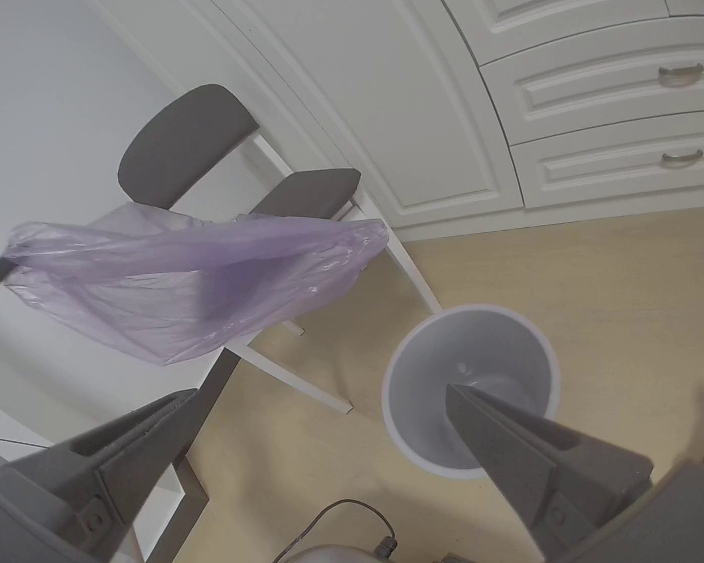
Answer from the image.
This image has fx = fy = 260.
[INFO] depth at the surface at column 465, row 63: 38.2cm.
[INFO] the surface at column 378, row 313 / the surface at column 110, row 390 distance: 98.9cm.
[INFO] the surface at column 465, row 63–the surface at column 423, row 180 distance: 31.1cm.
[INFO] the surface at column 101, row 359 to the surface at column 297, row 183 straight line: 90.8cm.
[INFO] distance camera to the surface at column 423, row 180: 66.1cm.
